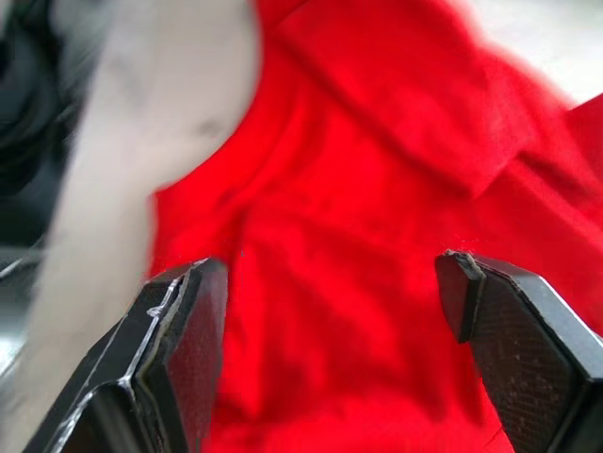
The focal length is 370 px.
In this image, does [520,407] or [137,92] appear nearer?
[520,407]

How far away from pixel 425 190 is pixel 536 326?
0.12m

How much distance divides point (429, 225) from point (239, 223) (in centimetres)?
8.7

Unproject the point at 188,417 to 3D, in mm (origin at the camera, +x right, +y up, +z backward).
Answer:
(-20, -35, -66)

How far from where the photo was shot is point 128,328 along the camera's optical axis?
2.50 inches

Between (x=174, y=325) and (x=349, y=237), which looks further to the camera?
(x=349, y=237)

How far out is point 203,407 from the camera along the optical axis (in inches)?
2.90

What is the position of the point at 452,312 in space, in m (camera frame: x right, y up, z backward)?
(0.038, -0.022, -0.092)

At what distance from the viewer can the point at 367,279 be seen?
0.15 m

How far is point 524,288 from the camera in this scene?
2.76 inches

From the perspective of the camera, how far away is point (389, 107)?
0.606ft

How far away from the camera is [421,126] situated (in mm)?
182

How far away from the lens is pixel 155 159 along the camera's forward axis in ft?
0.52

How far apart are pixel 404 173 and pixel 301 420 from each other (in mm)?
118

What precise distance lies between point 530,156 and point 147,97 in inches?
7.39

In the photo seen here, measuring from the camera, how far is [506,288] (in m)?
0.07

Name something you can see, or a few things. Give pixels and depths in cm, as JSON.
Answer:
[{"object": "red cloth", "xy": [331, 244], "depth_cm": 15.7}]

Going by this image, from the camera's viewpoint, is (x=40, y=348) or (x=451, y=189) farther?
(x=451, y=189)
